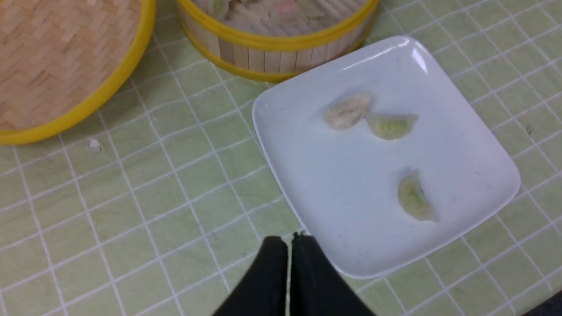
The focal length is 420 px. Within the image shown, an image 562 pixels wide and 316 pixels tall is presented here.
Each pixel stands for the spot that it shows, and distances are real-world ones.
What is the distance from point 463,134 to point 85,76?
423mm

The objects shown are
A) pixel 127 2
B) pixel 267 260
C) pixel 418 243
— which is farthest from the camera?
pixel 127 2

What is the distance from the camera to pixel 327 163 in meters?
0.465

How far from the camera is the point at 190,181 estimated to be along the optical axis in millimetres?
453

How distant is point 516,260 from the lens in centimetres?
43.5

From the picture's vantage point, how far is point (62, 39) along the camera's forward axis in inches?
19.56

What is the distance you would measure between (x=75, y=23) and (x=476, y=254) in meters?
0.515

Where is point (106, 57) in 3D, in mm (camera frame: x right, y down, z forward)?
(-184, -106, 449)

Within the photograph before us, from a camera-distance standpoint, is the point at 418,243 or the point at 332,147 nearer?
the point at 418,243

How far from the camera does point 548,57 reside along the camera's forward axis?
0.540m

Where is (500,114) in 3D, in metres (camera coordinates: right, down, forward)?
(0.261, -0.051, 0.504)

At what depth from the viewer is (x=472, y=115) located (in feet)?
1.576

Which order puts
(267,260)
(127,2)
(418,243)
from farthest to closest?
(127,2) > (418,243) > (267,260)

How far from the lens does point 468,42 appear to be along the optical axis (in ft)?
1.784

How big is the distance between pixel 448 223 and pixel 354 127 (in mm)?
143

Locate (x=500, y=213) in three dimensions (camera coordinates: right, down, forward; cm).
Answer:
(23.6, 6.0, 45.5)

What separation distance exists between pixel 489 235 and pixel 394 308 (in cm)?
13.1

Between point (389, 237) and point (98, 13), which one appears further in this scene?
point (98, 13)

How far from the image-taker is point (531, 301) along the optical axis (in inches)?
16.49

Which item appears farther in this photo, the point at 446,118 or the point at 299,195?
the point at 446,118

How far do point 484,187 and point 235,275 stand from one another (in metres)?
0.282

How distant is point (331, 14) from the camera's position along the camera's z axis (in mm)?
501

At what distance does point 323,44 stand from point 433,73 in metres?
0.141
